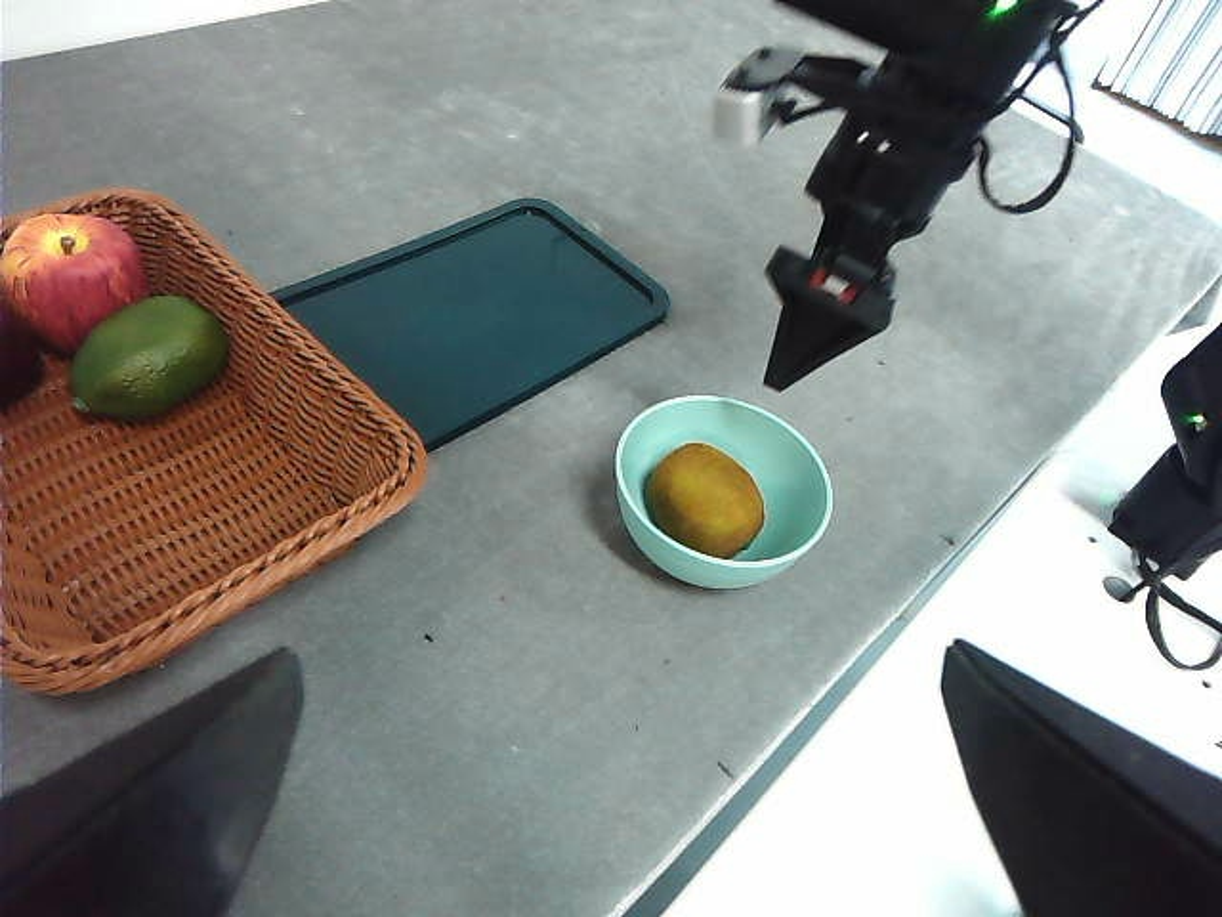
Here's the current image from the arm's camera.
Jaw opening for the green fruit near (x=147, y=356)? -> 2.1 in
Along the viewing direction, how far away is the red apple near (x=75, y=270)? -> 17.6 in
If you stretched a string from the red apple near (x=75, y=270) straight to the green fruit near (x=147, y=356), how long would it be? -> 2.4 in
